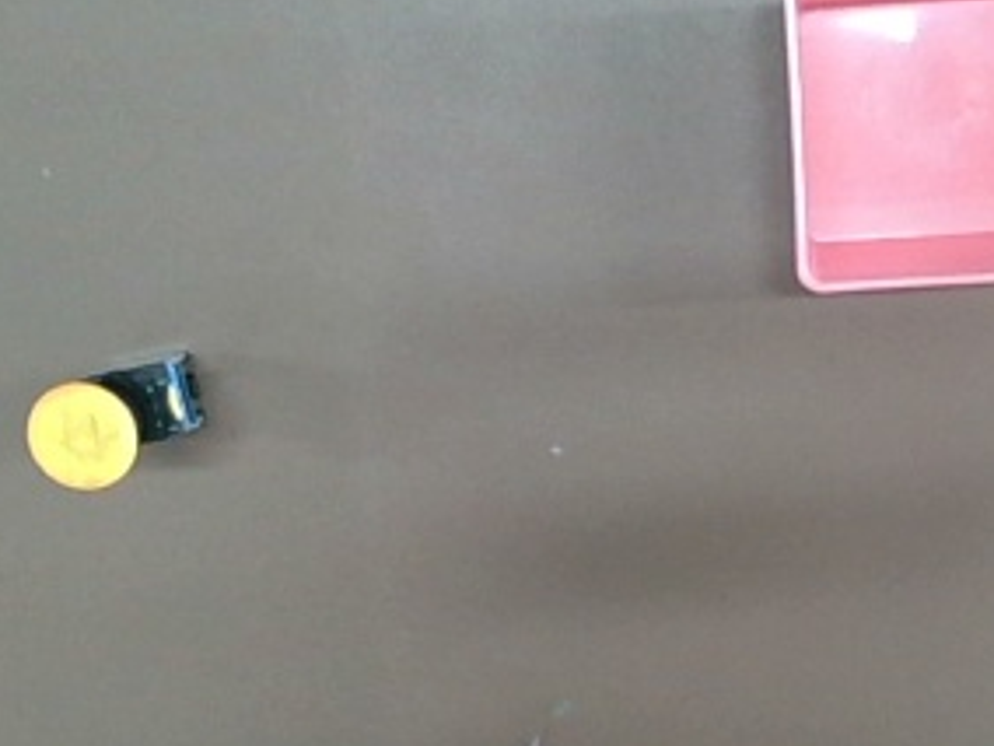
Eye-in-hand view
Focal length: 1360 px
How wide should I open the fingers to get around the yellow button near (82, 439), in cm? 3.9 centimeters
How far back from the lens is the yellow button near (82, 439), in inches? 18.8 inches
